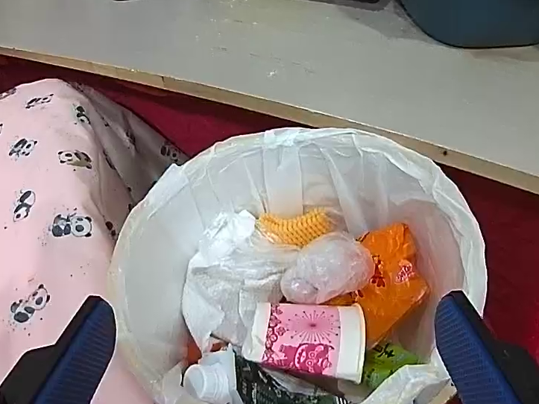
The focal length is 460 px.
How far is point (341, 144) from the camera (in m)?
0.37
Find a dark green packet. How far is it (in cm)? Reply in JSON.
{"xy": [282, 390], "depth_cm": 34.8}
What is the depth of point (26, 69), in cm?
65.1
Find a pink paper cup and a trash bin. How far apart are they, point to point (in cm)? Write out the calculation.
Pink paper cup: pixel (310, 338), depth ~ 32.4 cm
Trash bin: pixel (154, 245), depth ~ 34.7 cm
Offset across the image ~ 13.6 cm
Depth offset = 34.7 - 32.4 = 2.3 cm
Total distance = sqrt(offset across the image**2 + depth offset**2) = sqrt(13.6**2 + 2.3**2) = 13.8 cm
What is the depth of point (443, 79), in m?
0.40
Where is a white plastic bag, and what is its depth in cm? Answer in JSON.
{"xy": [452, 217], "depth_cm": 30.4}
